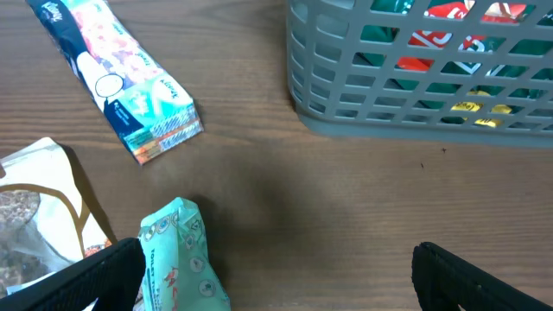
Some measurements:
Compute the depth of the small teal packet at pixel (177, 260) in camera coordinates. It's roughly 19.1 cm from the lens.
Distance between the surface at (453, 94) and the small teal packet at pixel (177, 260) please Close to 25.7 cm.
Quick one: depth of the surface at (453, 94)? Roughly 24.0 cm from the viewpoint.
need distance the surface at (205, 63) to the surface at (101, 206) They're about 21.7 cm apart.
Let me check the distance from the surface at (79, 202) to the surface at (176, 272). roughly 12.7 cm
